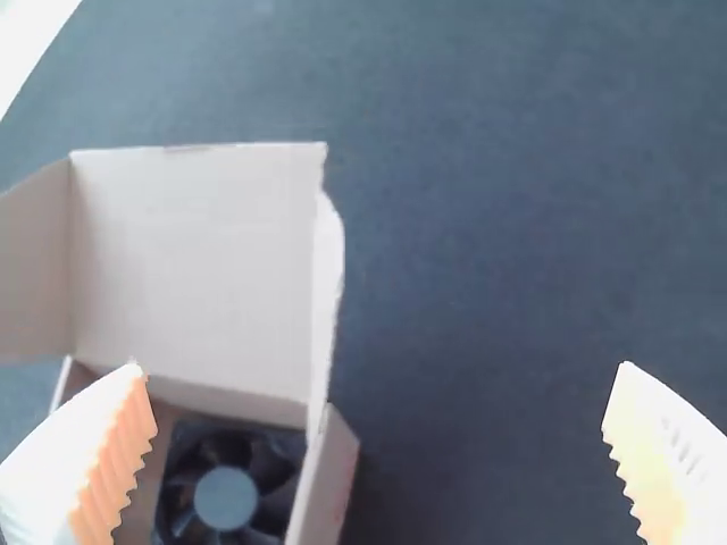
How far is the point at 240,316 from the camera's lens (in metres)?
0.308

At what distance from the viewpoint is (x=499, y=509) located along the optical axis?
0.351 meters

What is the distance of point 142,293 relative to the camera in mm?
320

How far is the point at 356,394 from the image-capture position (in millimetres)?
405

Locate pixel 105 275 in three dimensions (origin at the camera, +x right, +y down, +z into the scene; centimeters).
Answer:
(-15.0, -0.6, 32.5)

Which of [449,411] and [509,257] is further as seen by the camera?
[509,257]

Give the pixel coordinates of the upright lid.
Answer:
(193, 261)

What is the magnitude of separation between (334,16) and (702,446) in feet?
2.004

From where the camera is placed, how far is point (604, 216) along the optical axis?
43.9 centimetres

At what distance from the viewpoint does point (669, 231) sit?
1.390ft

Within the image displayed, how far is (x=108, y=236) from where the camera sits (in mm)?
321

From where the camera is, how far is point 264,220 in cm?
29.8

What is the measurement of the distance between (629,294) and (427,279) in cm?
14.6

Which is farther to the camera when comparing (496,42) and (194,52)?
(194,52)

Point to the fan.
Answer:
[223, 493]

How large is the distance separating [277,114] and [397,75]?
4.51 inches

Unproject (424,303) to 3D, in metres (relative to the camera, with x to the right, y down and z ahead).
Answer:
(0.036, 0.012, 0.429)

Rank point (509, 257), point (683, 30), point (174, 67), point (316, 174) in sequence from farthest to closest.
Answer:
1. point (174, 67)
2. point (683, 30)
3. point (509, 257)
4. point (316, 174)

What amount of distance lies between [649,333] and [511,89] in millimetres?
252
